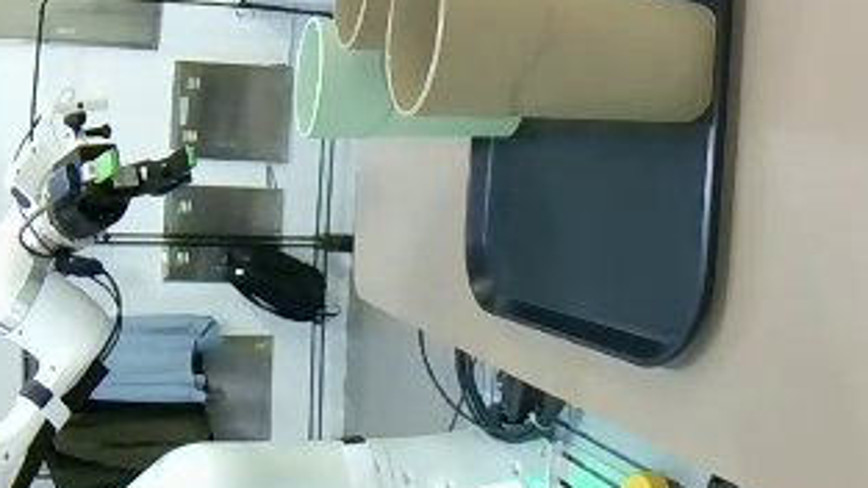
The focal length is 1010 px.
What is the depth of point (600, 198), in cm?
62.6
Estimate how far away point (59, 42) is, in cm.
374.6
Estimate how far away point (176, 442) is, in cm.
396.1
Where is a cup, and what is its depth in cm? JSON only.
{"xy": [497, 34], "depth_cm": 44.0}
